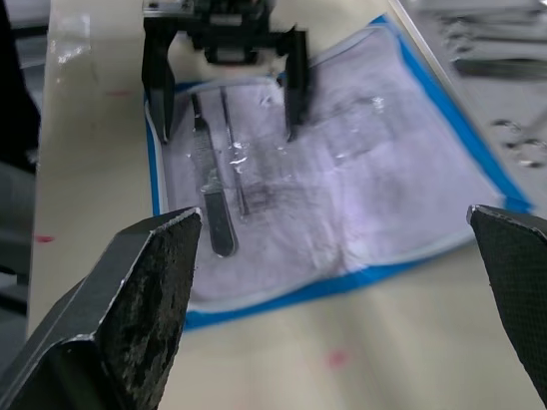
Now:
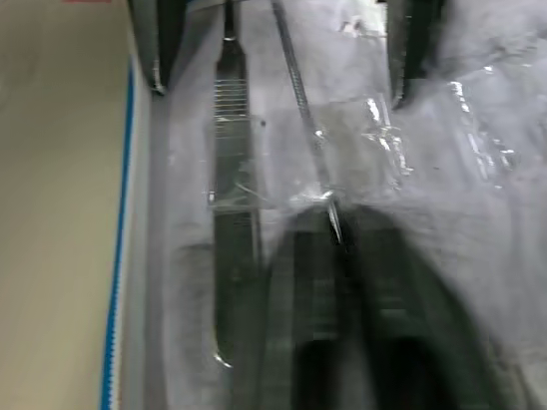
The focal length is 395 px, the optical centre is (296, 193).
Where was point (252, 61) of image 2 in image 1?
[211, 123]
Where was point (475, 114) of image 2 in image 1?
[325, 141]
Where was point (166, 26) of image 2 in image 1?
[165, 107]
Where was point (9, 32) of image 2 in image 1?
[75, 113]
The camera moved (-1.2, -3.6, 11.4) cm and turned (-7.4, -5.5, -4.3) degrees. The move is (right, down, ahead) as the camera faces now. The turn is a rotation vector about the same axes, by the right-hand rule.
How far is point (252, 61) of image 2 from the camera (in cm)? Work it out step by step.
Same point in image 1: (211, 123)
Lens distortion: small
Without the rotation = (211, 123) rotated by (7.4, 5.5, 4.3) degrees = (255, 65)
Shift in y = 65 - 61 = 4 px, too small to triangulate
Depth by eye ≈ 12.7 cm
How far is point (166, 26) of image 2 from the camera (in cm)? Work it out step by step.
Same point in image 1: (165, 107)
Lens distortion: small
Without the rotation = (165, 107) rotated by (7.4, 5.5, 4.3) degrees = (210, 46)
Shift in x = 210 - 166 = 44 px
Pixels from centre = 210 - 296 = -86 px
Depth = (focal length * move right - pixels from centre * move ahead) / shift = (395 * (-1.2) - (-86) * 11.4) / 44 = (-474 - (-980.4)) / 44 = 506.4 / 44 = 11.5 cm
